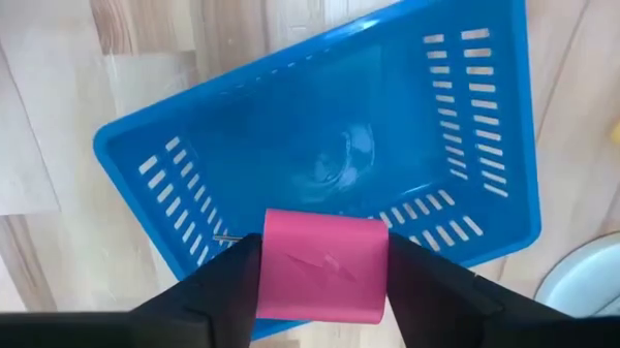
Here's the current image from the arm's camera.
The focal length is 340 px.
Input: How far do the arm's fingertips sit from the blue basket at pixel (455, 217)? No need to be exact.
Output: 10 centimeters
